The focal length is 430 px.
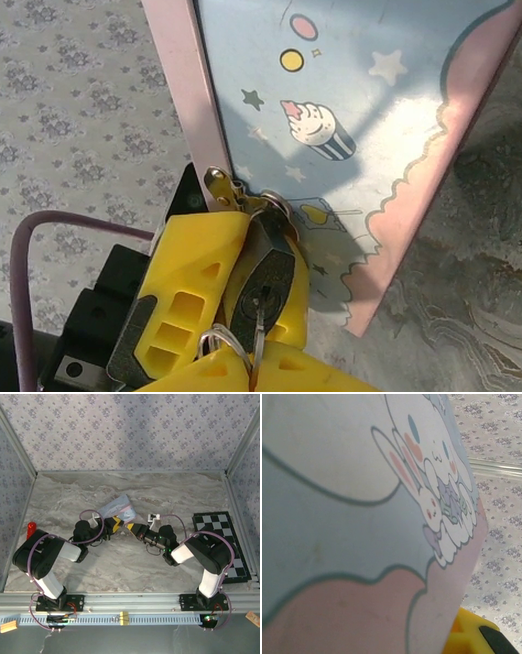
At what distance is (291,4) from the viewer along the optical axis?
3.12 inches

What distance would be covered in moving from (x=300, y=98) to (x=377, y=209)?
0.110 ft

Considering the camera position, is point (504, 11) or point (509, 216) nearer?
point (504, 11)

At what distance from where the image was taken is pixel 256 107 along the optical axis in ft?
0.346

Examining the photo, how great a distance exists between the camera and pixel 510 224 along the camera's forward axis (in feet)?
0.654

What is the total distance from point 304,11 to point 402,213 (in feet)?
0.168

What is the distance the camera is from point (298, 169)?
115 mm

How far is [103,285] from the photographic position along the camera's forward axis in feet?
0.601

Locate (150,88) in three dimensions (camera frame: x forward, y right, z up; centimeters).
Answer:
(69.8, -18.0, 17.5)

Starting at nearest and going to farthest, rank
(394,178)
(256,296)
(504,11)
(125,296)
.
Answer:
(504,11) → (394,178) → (256,296) → (125,296)

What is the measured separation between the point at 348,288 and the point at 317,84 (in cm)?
7.9

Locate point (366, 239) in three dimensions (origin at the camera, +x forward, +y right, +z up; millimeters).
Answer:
(117, 28, -12)

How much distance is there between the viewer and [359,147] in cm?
9.5

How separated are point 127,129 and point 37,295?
289 mm

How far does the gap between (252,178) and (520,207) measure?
135 mm

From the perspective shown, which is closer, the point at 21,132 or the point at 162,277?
the point at 162,277

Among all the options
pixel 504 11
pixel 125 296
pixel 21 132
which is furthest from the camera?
pixel 21 132

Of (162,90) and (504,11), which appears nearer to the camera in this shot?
(504,11)

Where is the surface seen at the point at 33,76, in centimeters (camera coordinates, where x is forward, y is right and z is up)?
(66.1, -35.6, 18.7)

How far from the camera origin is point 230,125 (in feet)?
0.386

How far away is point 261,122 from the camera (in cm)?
10.9

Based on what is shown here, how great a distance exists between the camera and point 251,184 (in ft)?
0.449

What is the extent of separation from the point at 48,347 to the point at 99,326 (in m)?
0.064
